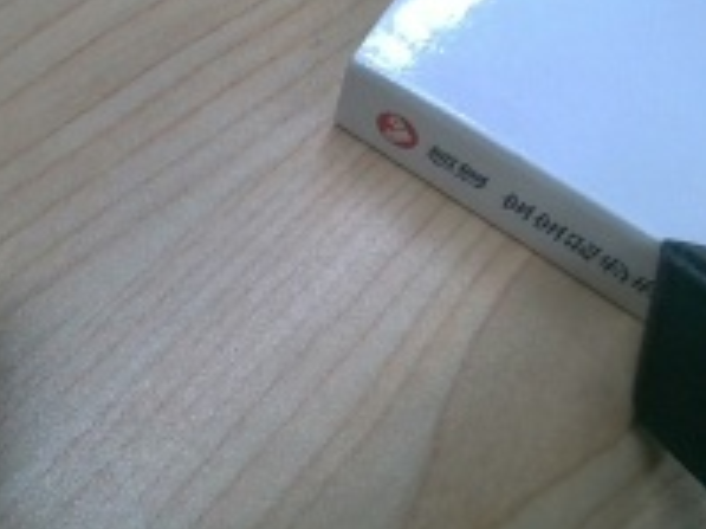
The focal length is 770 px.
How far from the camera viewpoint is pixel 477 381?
10.9 cm

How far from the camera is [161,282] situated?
0.105m

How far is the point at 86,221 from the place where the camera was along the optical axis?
4.19 inches

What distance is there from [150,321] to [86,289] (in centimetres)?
1.0

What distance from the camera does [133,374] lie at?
0.325 ft

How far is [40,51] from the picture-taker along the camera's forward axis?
0.383 ft

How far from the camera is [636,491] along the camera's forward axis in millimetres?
107

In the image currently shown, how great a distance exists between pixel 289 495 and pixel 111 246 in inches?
1.63

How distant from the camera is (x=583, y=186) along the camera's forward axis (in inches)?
4.14

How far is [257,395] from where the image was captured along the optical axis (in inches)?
3.99

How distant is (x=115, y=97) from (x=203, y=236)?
28 mm

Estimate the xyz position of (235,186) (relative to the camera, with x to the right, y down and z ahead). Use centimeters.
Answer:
(-1.8, -1.2, 11.3)

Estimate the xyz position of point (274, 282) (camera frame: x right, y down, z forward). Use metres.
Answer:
(-0.011, 0.002, 0.108)

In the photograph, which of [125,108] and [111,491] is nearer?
[111,491]

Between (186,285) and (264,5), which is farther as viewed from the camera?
(264,5)

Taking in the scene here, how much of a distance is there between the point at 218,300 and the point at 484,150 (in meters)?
0.041

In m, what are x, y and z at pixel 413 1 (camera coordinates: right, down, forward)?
(0.008, -0.038, 0.112)

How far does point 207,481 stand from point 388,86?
0.190 ft

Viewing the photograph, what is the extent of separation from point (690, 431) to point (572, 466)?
21 millimetres

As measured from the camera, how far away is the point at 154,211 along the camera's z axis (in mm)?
109

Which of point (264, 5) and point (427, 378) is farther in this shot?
point (264, 5)
